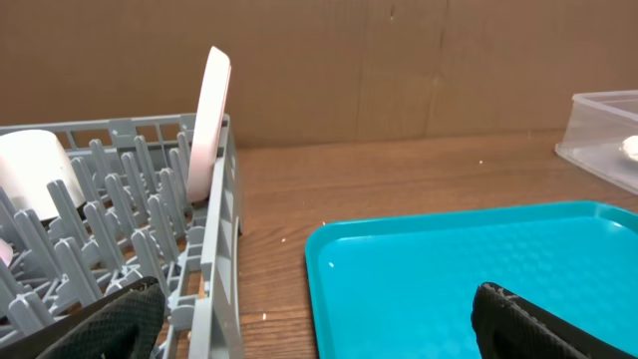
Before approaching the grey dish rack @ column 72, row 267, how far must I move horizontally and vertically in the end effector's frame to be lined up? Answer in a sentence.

The in-plane displacement from the gripper axis to the grey dish rack @ column 72, row 267 amounts to 18.5 cm left and 9.2 cm down.

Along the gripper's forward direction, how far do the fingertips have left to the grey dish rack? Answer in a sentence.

Projected onto the approach axis, the distance from the fingertips to the grey dish rack comes to 11.6 cm.

